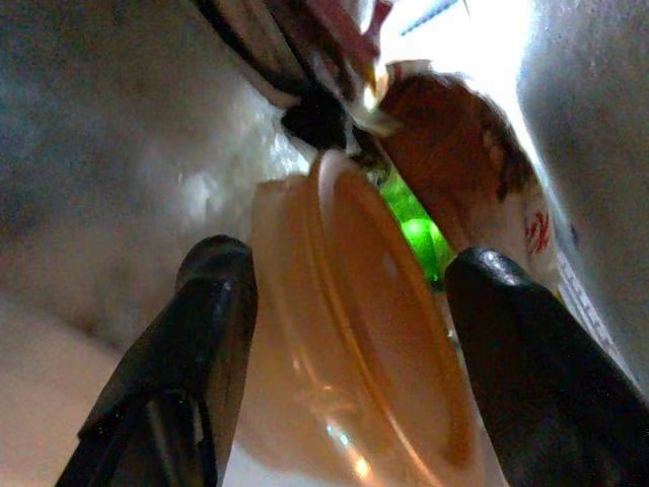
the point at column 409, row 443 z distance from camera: 4 inches
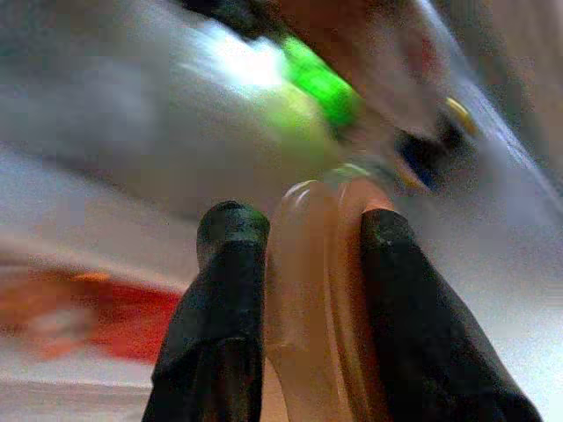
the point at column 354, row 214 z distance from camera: 3 inches
